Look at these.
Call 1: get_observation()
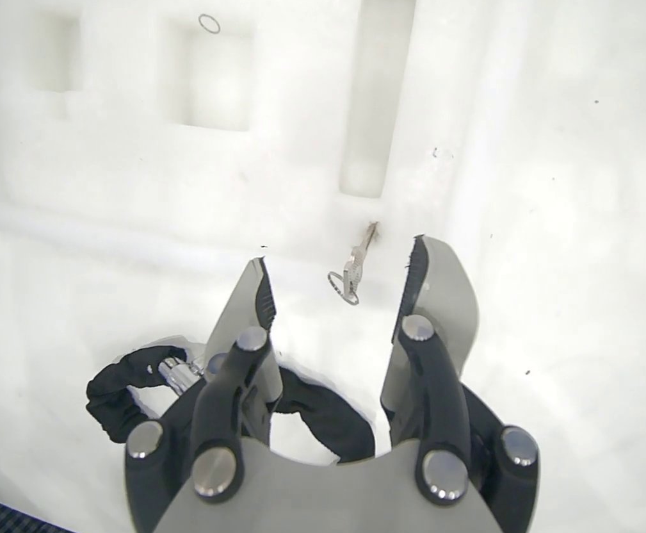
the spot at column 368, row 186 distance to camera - 15.9 centimeters
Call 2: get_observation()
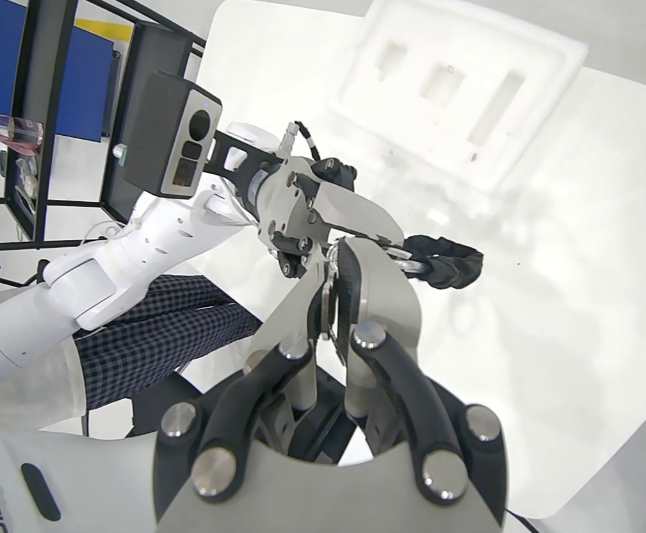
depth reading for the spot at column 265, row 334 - 9.8 centimeters
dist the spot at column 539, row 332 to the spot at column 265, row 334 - 45.3 centimeters
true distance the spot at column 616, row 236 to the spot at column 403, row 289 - 42.6 centimeters
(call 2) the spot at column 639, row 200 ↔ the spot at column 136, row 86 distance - 145.9 centimeters
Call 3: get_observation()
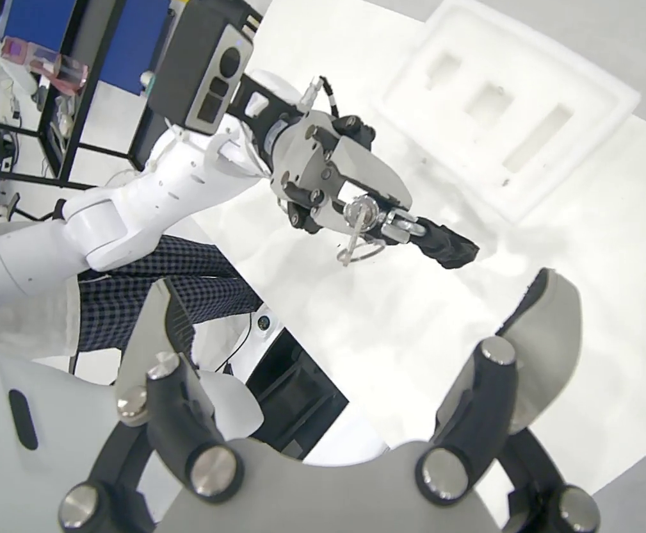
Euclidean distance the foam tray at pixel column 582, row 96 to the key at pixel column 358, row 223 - 40.7 centimeters
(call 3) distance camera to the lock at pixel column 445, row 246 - 20.4 centimeters
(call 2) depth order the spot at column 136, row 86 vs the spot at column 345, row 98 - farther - The spot at column 136, row 86
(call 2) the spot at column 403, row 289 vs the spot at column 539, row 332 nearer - The spot at column 403, row 289
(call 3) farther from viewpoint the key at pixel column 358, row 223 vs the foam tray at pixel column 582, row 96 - The foam tray
